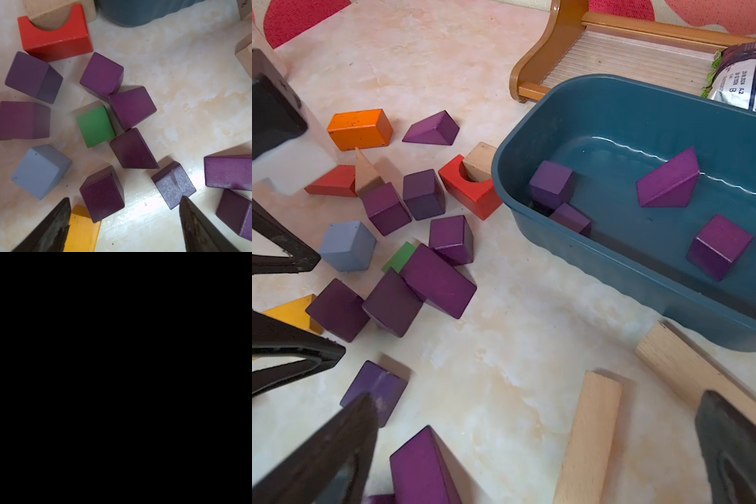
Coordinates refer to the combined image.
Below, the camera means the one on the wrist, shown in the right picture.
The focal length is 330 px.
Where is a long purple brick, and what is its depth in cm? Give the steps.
Location: (425, 475)
Edge pixels: (395, 498), (451, 476)
Size in pixels = sqrt((451 - 395)^2 + (498 - 476)^2) = 60 px
True size ≈ 3.4 cm
Distance = focal length * true size / size in pixels = 330 * 3.4 / 60 = 18.7 cm
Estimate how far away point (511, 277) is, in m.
0.28
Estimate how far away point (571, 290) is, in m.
0.26
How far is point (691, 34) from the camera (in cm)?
41.2
